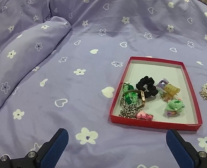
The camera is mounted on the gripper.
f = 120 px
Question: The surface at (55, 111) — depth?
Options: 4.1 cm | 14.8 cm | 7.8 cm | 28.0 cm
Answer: 28.0 cm

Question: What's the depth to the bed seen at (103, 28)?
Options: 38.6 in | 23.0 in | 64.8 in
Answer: 23.0 in

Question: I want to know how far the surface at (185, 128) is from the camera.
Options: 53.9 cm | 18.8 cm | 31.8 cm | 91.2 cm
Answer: 18.8 cm

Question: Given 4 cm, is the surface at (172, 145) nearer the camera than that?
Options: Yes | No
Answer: No

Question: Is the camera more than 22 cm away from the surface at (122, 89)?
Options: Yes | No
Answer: Yes

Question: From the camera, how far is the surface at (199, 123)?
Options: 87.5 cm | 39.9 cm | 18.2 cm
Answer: 18.2 cm

